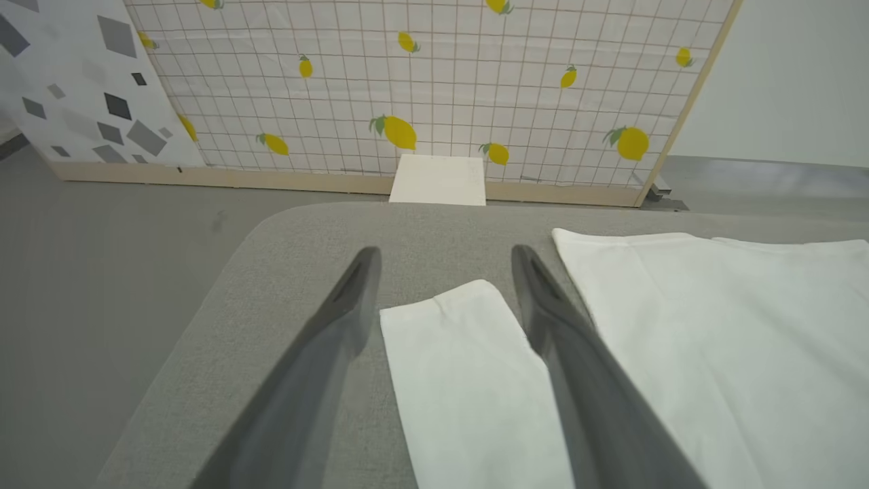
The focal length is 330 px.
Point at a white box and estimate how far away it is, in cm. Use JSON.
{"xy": [438, 180], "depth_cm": 81.6}
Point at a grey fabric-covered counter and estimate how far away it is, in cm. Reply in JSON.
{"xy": [271, 284], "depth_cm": 32.9}
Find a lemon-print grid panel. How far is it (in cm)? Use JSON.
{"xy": [442, 81], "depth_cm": 76.1}
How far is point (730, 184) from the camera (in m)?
1.075
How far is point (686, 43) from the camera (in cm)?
67.3
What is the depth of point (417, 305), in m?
0.299
